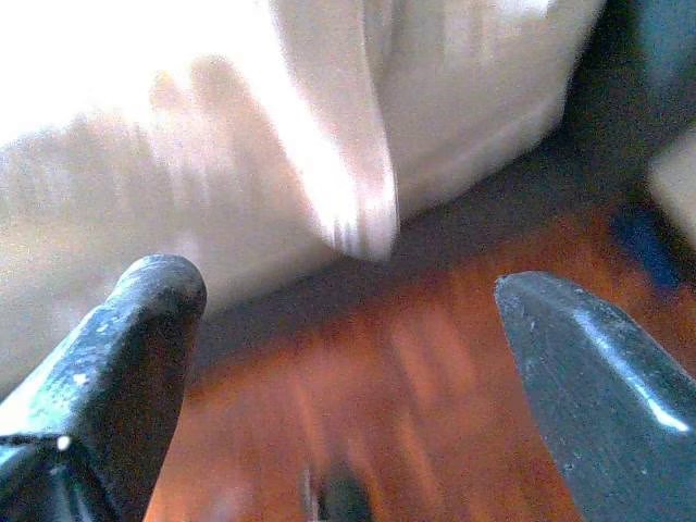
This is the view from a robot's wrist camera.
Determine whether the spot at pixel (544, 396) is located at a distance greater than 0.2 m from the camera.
no
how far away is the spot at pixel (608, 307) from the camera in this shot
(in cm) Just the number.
7.4
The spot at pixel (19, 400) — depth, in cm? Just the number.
5.6
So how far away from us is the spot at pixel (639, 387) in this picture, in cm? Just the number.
5.9
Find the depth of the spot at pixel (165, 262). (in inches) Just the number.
3.7
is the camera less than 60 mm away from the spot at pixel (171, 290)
no
